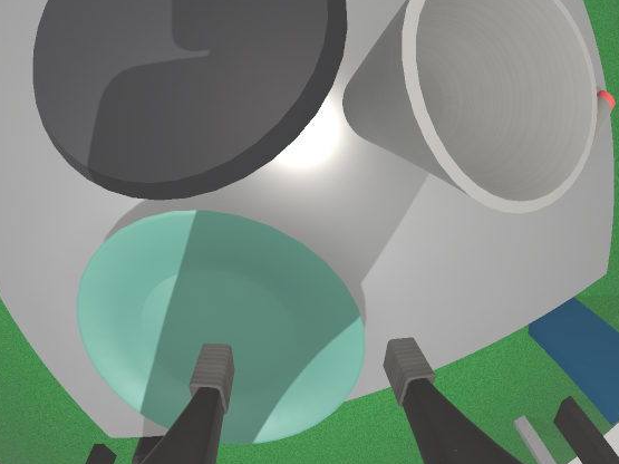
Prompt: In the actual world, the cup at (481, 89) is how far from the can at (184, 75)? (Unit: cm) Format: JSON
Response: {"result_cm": 11.4}

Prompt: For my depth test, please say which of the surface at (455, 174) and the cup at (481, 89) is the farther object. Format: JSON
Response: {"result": "cup at (481, 89)"}

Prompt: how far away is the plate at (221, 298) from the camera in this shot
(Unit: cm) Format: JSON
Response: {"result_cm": 18.7}

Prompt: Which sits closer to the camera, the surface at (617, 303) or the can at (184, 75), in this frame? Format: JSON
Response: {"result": "can at (184, 75)"}

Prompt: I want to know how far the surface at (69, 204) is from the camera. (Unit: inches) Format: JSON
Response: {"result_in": 6.4}

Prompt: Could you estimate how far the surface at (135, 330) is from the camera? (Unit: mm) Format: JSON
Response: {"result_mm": 189}

